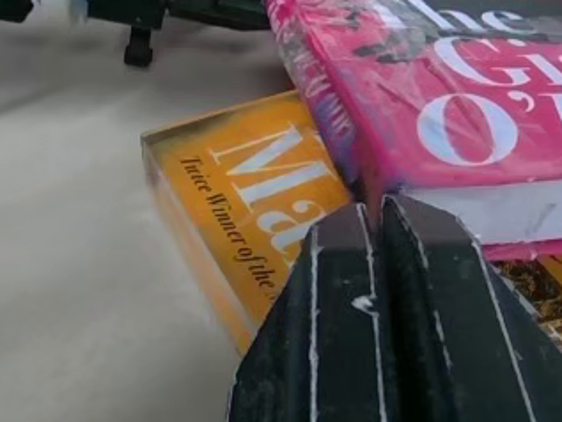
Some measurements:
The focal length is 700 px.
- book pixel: (541, 96)
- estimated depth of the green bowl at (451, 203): No green bowl visible
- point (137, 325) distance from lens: 0.243 m
